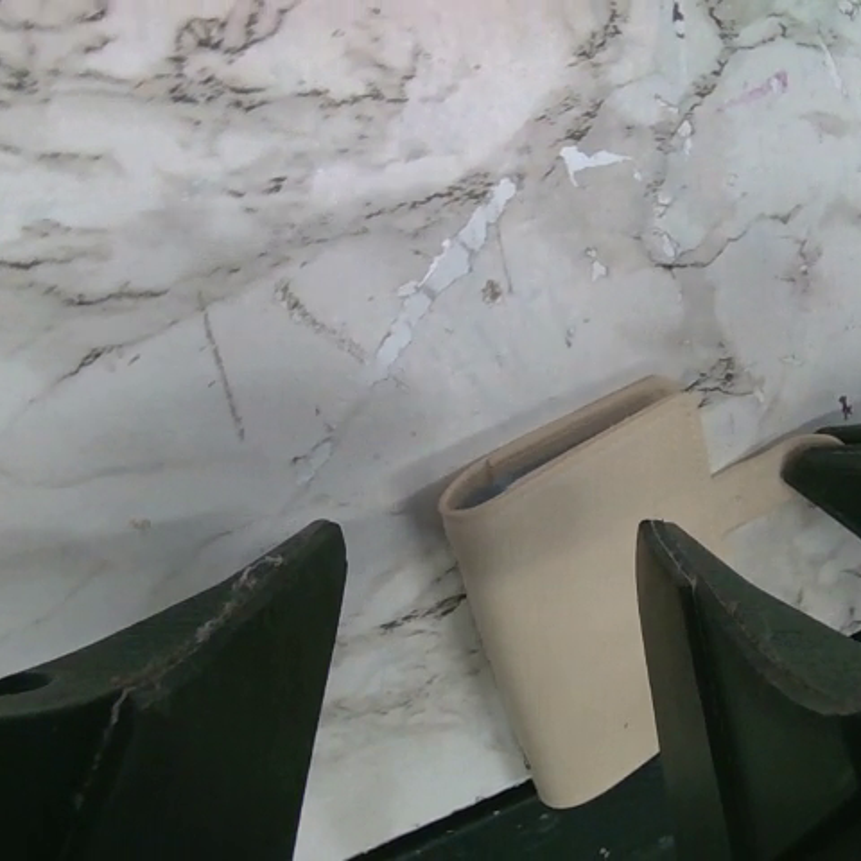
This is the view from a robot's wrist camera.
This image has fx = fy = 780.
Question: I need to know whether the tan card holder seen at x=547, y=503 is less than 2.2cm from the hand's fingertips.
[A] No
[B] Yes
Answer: [A]

